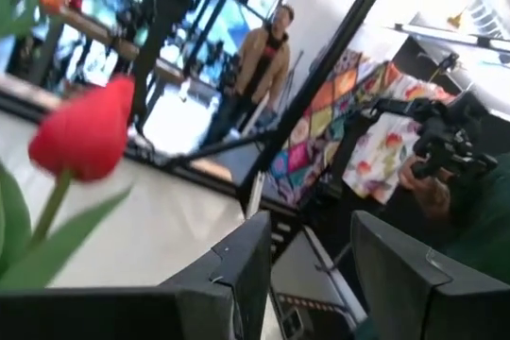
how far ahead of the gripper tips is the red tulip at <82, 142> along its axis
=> 1.2 cm
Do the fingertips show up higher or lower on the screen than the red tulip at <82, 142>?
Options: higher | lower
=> lower
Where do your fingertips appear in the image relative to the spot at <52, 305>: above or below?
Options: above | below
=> above
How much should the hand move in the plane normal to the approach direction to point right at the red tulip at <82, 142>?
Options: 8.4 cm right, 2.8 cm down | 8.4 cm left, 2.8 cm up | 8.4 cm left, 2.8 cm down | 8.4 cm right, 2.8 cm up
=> 8.4 cm left, 2.8 cm up
